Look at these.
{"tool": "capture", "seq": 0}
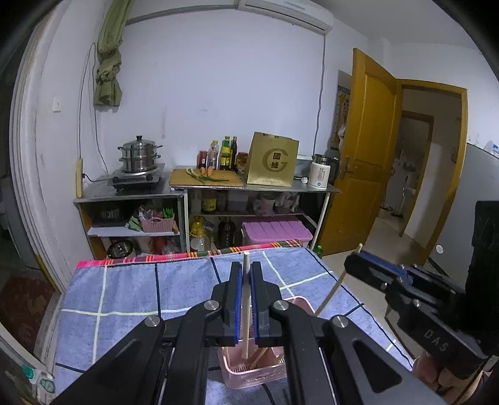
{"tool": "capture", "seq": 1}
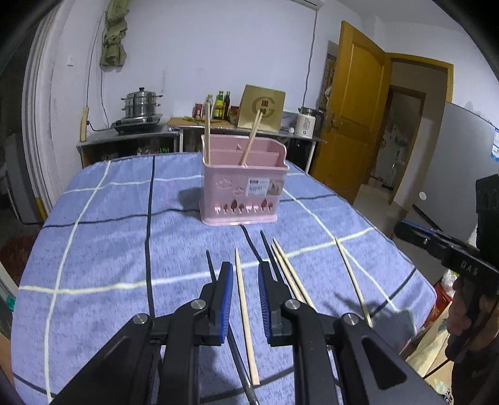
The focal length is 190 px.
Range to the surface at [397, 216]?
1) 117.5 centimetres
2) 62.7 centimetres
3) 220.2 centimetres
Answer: 3) 220.2 centimetres
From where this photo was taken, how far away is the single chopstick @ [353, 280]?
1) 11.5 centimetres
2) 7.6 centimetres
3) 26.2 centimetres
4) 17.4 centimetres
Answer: 3) 26.2 centimetres
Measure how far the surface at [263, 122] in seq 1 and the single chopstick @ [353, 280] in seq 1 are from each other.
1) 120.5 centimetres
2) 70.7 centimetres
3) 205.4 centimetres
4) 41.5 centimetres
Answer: 1) 120.5 centimetres
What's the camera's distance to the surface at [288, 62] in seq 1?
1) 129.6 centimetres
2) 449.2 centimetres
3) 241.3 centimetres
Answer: 1) 129.6 centimetres
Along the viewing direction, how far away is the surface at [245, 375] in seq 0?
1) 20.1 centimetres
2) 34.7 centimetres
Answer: 1) 20.1 centimetres
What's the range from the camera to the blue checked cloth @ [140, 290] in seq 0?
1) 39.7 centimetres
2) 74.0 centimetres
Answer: 1) 39.7 centimetres
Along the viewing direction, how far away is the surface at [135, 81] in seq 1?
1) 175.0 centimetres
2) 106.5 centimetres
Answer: 2) 106.5 centimetres
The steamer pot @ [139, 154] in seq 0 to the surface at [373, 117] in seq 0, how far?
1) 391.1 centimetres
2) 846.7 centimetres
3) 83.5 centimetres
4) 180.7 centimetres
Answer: 4) 180.7 centimetres
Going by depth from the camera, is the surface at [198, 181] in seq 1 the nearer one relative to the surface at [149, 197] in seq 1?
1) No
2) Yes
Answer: 1) No
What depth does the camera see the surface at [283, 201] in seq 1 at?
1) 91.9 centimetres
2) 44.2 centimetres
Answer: 2) 44.2 centimetres
